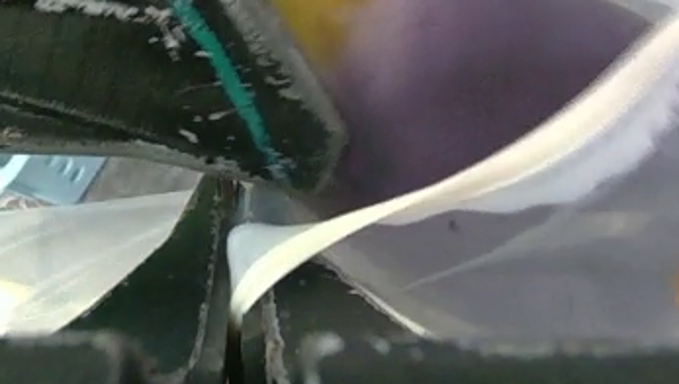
how far away is the surface at (169, 14) from the camera in this shot
Use cm. Leave out the unit.
=> 10.7
Camera-to-surface at (192, 106) range (cm)? Leave out the unit.
=> 11.8
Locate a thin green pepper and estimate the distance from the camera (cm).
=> not in this picture
